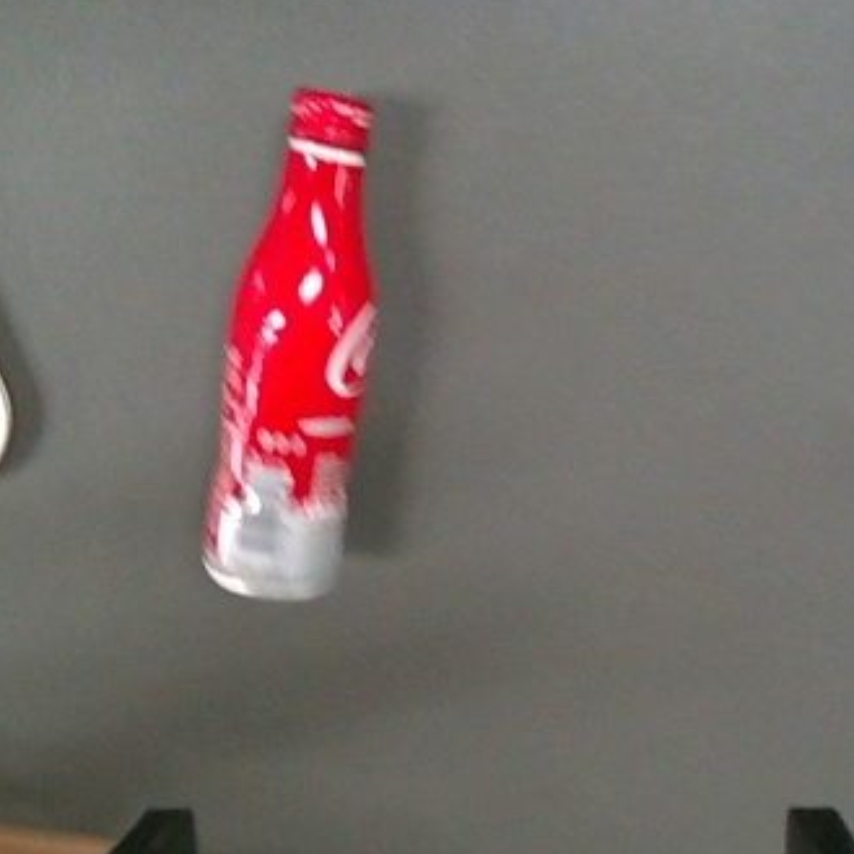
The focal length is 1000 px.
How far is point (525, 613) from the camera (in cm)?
44.6
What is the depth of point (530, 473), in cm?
42.6
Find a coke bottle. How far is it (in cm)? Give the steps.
Position in the image: (305, 307)
Endpoints: (266, 598), (333, 94)
Apparent span = sqrt((333 - 266)^2 + (598 - 94)^2) = 508 px
True span: about 18.3 cm
Depth = focal length * true span / apparent span = 1000 * 18.3 / 508 = 36.0 cm
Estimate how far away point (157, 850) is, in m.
0.128
